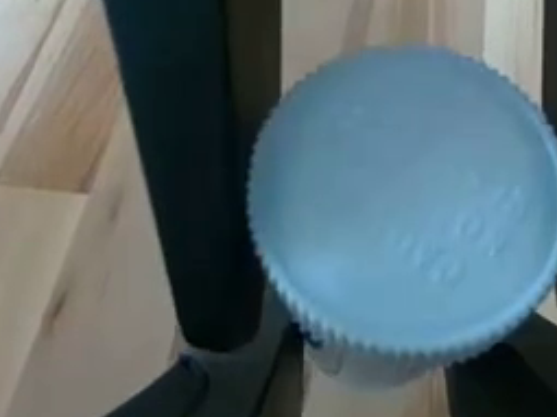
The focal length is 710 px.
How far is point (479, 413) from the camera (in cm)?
8.6
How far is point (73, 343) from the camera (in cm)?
21.8
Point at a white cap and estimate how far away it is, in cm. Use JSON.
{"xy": [409, 164], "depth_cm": 6.6}
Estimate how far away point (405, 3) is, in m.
0.285
